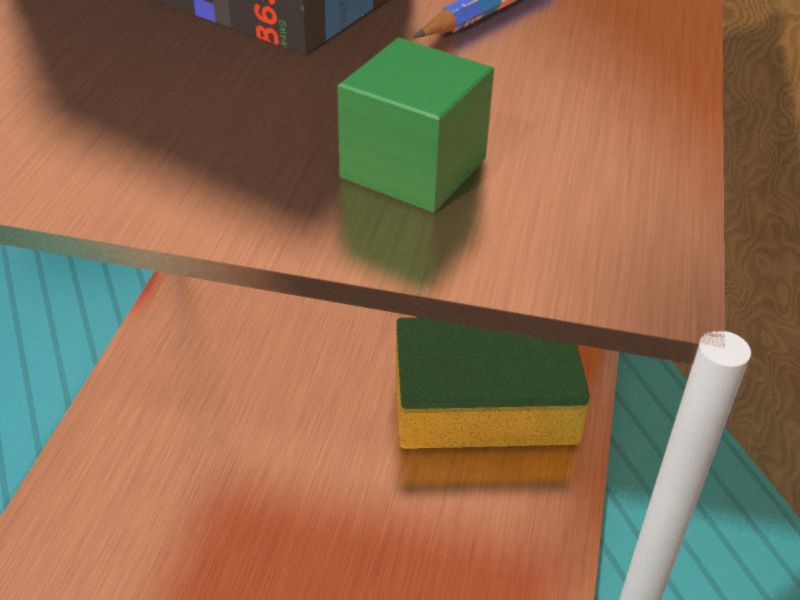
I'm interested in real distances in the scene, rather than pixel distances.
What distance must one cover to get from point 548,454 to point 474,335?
0.225ft

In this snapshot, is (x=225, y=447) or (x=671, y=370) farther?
(x=671, y=370)

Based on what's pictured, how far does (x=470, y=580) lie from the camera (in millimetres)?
443

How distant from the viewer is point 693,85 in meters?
0.30

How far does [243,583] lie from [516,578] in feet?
0.39

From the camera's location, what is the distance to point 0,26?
12.42 inches

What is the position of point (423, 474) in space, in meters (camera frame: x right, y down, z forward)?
(0.011, 0.084, 0.484)

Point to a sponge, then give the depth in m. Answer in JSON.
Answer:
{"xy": [485, 387], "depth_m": 0.478}

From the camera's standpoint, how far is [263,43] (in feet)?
1.02

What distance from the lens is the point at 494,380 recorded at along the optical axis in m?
0.48

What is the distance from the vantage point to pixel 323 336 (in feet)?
1.81

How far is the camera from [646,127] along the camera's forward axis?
28.0 cm

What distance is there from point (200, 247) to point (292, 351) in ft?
1.01

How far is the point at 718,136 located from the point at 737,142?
13.80 inches

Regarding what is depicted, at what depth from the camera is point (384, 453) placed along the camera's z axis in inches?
19.42

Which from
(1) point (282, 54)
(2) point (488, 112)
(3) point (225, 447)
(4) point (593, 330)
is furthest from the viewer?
(3) point (225, 447)

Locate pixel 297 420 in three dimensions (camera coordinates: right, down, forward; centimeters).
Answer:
(-5.1, 6.0, 50.8)

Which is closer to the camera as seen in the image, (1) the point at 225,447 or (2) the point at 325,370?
(1) the point at 225,447
